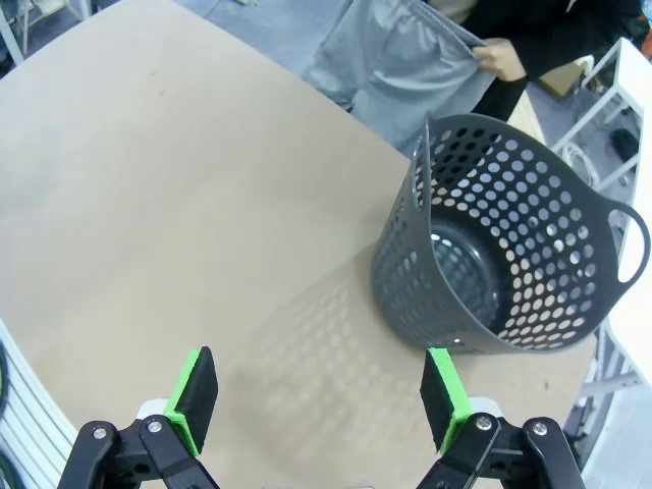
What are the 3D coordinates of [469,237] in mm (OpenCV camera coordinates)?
(201, -26, 494)

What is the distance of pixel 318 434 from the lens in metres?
0.385

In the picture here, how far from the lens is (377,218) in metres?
0.498

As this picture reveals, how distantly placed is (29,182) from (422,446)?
66.2 centimetres

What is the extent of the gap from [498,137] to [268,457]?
435mm

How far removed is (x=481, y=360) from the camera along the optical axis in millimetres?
452

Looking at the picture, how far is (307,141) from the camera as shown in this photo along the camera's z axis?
1.720ft

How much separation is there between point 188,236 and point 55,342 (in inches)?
8.78

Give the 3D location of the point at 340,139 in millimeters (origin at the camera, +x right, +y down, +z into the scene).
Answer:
(22, -176, 537)

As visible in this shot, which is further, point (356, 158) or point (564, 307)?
point (356, 158)

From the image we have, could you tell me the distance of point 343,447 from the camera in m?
0.384

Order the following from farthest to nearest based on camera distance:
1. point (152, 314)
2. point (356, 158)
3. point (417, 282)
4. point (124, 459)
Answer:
point (356, 158) → point (152, 314) → point (417, 282) → point (124, 459)

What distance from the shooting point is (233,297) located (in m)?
0.424

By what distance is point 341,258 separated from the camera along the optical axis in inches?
18.38

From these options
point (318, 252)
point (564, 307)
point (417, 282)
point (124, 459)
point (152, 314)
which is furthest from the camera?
point (318, 252)

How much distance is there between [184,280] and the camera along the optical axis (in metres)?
0.420

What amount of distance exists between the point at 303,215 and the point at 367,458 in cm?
31.4

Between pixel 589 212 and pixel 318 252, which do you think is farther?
pixel 318 252

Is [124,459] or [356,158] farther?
[356,158]

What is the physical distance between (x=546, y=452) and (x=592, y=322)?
0.934 ft

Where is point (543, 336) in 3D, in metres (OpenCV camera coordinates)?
(0.230, 0.085, 0.338)

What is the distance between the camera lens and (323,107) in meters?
0.556

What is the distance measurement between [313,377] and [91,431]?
0.344 meters
